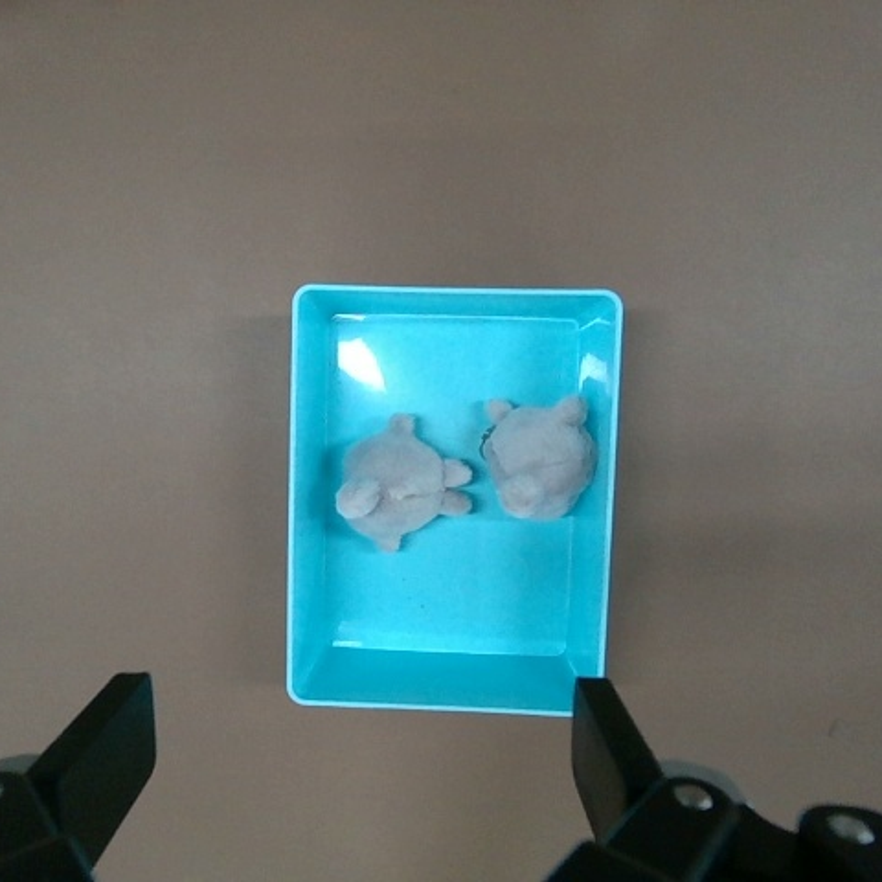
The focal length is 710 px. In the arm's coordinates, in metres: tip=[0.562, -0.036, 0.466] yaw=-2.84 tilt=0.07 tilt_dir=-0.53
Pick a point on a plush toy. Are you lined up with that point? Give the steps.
Plush toy: pixel (392, 495)
Going straight down, the gripper lands at: (420, 506)
Offset right in the picture ≈ -0.022 m
Offset up in the picture ≈ 0.011 m
Picture right, in the arm's axes = (cos(yaw), sin(yaw)) = (cos(-2.84), sin(-2.84)) = (-0.955, -0.297)
Picture up, in the arm's axes = (-sin(yaw), cos(yaw)) = (0.297, -0.955)
Move = offset right × picture right + offset up × picture up = -0.022 × (-0.955, -0.297) + 0.011 × (0.297, -0.955) = (0.024, -0.004) m
New position = tip + move = (0.562, -0.036) + (0.024, -0.004) = (0.586, -0.040) m
Length of the move = √(0.024² + (-0.004)²) = 0.024 m
Lined up (within 0.02 m)? 0.024 ≥ 0.02, so no
